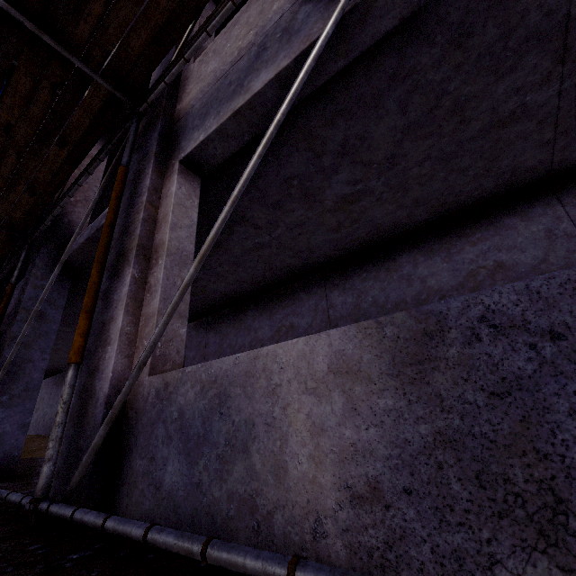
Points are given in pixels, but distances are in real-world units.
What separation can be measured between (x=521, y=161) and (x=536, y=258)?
4.57 feet

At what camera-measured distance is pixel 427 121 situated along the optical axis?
10.9 ft

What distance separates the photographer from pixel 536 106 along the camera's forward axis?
3.23 m

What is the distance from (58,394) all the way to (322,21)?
17.8m

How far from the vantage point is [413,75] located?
286 centimetres

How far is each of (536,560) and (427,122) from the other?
3807mm

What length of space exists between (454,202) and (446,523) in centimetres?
481

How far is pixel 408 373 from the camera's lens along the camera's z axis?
105cm

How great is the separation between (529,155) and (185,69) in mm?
4772

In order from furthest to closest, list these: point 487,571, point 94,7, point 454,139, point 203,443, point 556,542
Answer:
point 454,139
point 94,7
point 203,443
point 487,571
point 556,542

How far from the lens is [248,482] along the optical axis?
1.31 m

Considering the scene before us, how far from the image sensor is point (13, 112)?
346 cm

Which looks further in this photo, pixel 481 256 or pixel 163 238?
pixel 481 256

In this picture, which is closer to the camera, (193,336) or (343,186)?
(343,186)

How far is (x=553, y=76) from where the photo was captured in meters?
2.95

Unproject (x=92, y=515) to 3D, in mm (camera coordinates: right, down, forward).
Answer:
(-942, 1093, 1386)

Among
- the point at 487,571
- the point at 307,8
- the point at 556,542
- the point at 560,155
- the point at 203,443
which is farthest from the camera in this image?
the point at 560,155

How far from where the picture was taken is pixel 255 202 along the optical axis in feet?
14.2

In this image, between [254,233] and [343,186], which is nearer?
[343,186]

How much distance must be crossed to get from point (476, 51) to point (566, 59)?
958mm

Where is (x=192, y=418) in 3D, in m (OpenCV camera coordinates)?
(-0.56, 0.76, 1.67)

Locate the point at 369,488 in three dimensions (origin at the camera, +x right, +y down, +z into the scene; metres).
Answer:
(0.28, 0.70, 1.01)

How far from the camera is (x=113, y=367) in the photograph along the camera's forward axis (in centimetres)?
217
